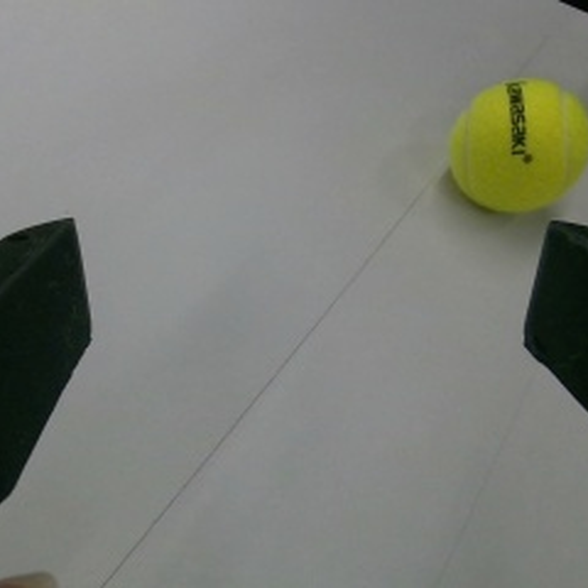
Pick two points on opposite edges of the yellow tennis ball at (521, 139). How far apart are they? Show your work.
Physical span ≈ 6.3 cm
Edge pixels: (521, 79), (521, 211)
Span in the image = 211 - 79 = 132 px
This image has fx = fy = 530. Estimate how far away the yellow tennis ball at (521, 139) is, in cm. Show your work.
Distance = focal length × physical span / span in the image = 530 × 6.3 / 132 = 25.3 cm
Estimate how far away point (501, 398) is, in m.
0.230
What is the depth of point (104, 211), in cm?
25.3
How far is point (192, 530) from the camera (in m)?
0.183
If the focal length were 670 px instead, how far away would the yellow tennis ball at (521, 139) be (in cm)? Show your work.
Distance = focal length × physical span / span in the image = 670 × 6.3 / 132 = 32.0 cm
